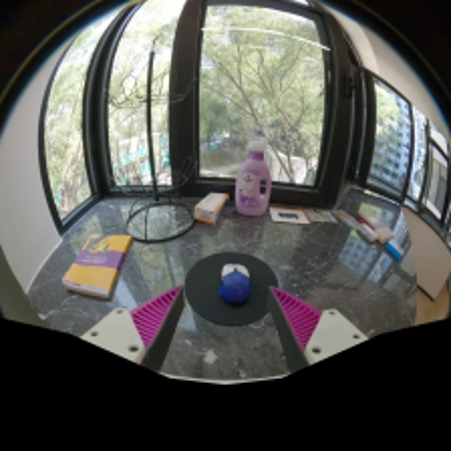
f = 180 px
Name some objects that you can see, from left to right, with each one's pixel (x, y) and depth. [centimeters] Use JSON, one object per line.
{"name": "yellow purple book", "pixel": [95, 270], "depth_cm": 35.6}
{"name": "black wire stand", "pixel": [162, 198], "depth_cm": 75.7}
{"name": "black round mouse pad", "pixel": [202, 280], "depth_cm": 39.4}
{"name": "orange white box", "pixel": [208, 210], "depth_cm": 57.9}
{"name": "blue computer mouse", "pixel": [234, 286], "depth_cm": 33.2}
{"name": "purple detergent bottle", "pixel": [252, 172], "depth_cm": 57.2}
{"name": "white card", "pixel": [278, 214], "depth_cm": 67.3}

